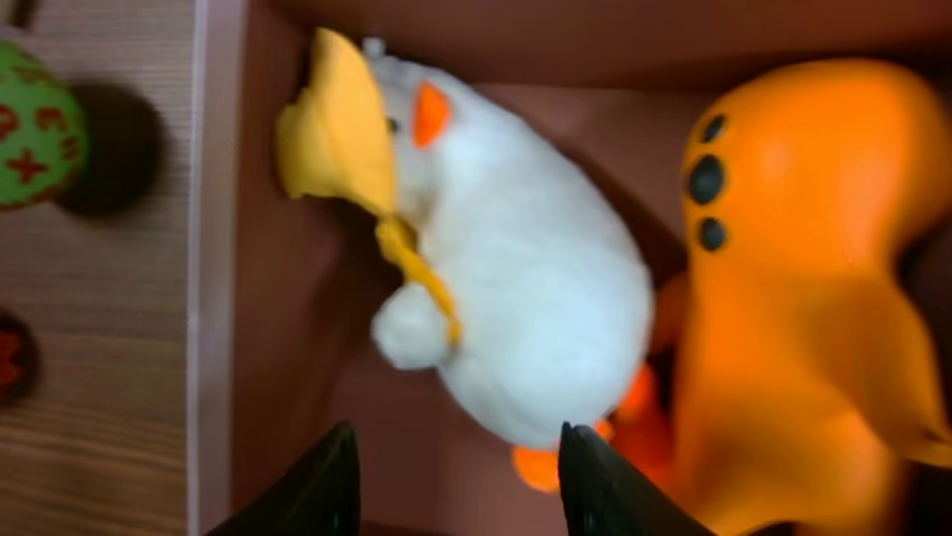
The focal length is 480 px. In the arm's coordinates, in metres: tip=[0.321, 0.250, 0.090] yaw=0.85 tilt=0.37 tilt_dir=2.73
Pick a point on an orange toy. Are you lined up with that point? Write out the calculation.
Orange toy: at (808, 411)
Spot straight below the gripper: (485, 391)
Gap right in the picture ≈ 0.081 m
Gap up in the picture ≈ -0.003 m
Picture right, in the arm's axes = (cos(yaw), sin(yaw)) = (cos(0.85), sin(0.85)) = (0.660, 0.751)
Picture up, in the arm's axes = (-sin(yaw), cos(yaw)) = (-0.751, 0.660)
Move = gap right × picture right + gap up × picture up = 0.081 × (0.660, 0.751) + (-0.003) × (-0.751, 0.660) = (0.056, 0.059) m
New position = tip + move = (0.321, 0.250) + (0.056, 0.059) = (0.377, 0.309) m
Distance to move = √(0.056² + 0.059²) = 0.081 m
Lined up (within 0.02 m)? 0.081 ≥ 0.02, so no
